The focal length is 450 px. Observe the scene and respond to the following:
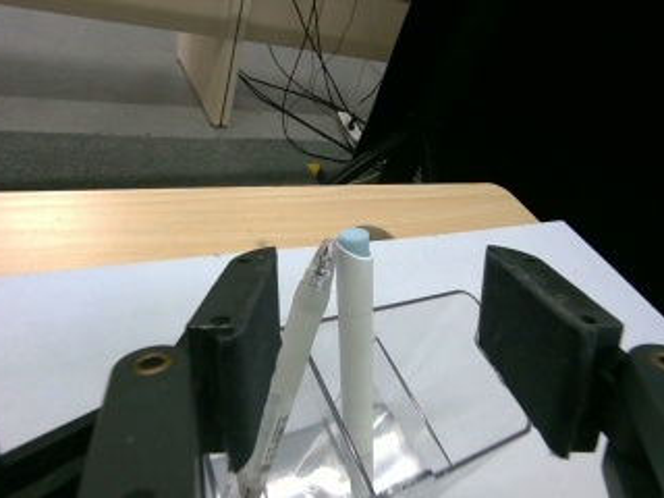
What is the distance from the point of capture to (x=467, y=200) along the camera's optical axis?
0.519m

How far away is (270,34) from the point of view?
1.514m

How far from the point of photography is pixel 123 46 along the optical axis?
1907 mm

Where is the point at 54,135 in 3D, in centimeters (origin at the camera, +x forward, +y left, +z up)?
(135.9, 82.6, 33.8)

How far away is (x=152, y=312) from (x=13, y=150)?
132.3cm

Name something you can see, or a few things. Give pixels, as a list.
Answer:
- organizer (455, 416)
- clear pen (293, 353)

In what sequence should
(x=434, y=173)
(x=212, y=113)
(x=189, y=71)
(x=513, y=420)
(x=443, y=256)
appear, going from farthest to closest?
(x=189, y=71) → (x=212, y=113) → (x=434, y=173) → (x=443, y=256) → (x=513, y=420)

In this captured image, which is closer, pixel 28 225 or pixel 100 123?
pixel 28 225

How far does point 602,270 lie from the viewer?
1.486 ft

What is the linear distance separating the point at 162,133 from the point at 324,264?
1.553m

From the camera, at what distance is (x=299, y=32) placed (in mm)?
1537

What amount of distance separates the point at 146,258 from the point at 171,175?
3.863ft

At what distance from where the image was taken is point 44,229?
0.307m

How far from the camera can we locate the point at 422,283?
356 mm

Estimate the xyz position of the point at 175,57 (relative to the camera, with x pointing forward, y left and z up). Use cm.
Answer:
(196.3, 67.7, 83.2)

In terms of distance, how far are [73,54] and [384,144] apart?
1269 mm

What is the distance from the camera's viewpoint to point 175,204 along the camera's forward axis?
1.195 feet

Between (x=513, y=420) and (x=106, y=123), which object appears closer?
(x=513, y=420)
